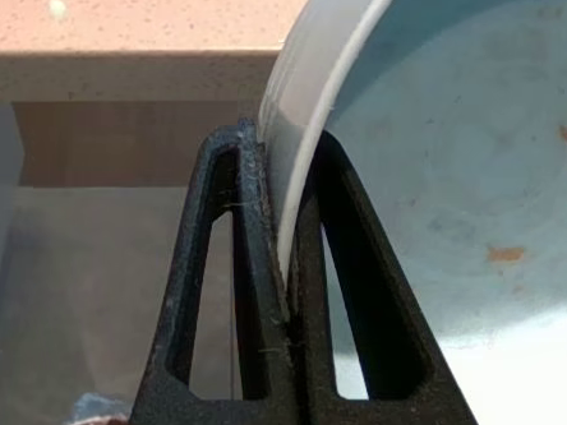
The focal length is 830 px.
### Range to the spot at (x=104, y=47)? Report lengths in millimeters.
433 mm

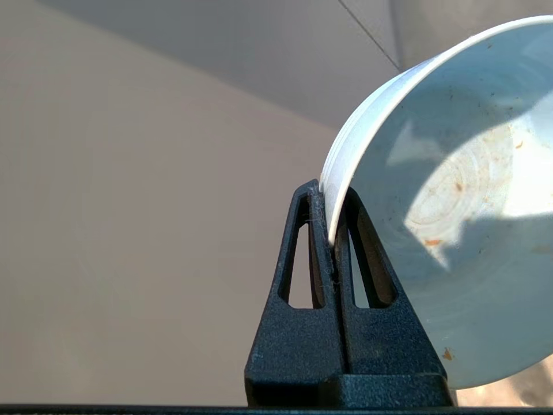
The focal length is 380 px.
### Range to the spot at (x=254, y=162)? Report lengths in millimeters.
296 mm

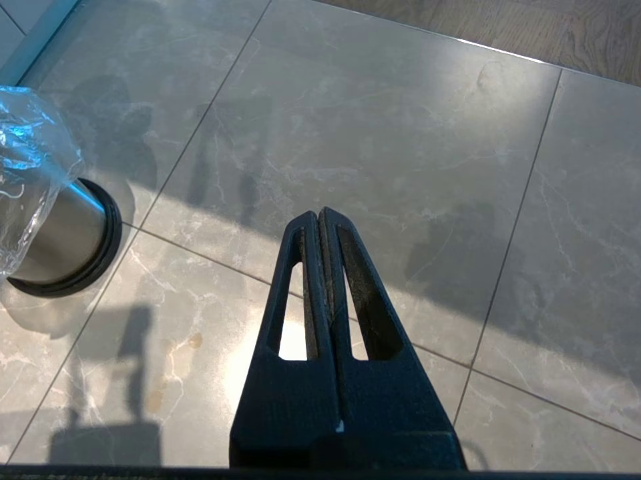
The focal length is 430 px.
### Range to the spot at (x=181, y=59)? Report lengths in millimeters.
818 mm

